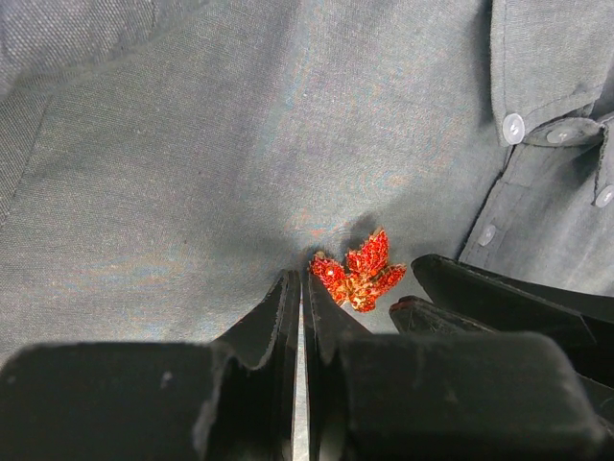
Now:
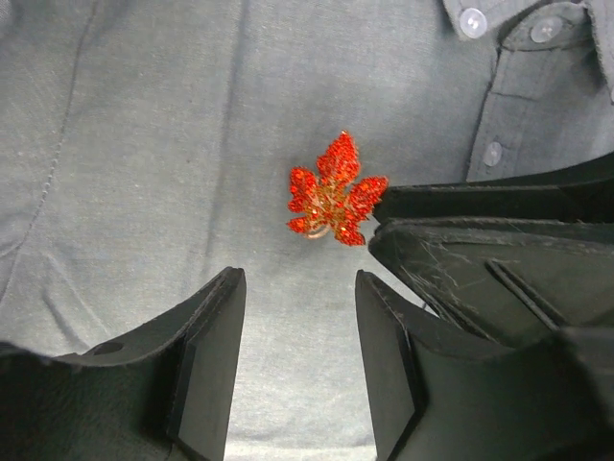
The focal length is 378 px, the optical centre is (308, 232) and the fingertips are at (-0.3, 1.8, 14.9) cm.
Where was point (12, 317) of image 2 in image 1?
out of view
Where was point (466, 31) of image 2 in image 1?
[507, 136]
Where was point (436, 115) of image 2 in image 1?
[454, 202]
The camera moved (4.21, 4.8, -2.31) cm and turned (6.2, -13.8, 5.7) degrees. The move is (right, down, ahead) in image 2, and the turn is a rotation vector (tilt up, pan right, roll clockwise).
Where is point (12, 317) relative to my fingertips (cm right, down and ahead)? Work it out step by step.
Same point in image 1: out of view, so can't triangulate
Depth ≈ 14.7 cm
Right of the camera ≈ -11.7 cm
Down from the camera ≈ 3.3 cm
From the fingertips = (right, down, depth) - fingertips = (-11.7, 3.3, 14.7) - (-0.3, 1.8, 14.9) = (-11.4, 1.5, -0.2) cm
Between the fingers? no
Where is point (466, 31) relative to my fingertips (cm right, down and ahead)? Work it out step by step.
Same point in image 1: (507, 136)
Lens distortion: small
With the camera's turn undone = (507, 136) rotated by (-6.2, 13.8, -5.7) degrees = (624, 139)
Parallax in x = 624 - 466 = 158 px
Pixels from centre = 624 - 308 = 316 px
Depth = (focal length · move right - pixels from centre · move ahead) / parallax = (378 · 4.21 - 316 · (-2.31)) / 158 = (1591.38 - (-729.96)) / 158 = 2321.34 / 158 = 14.7 cm
Right of the camera ≈ 6.3 cm
Down from the camera ≈ -7.9 cm
From the fingertips = (right, down, depth) - fingertips = (6.3, -7.9, 14.7) - (-0.3, 1.8, 14.9) = (6.6, -9.7, -0.2) cm
Between the fingers? no
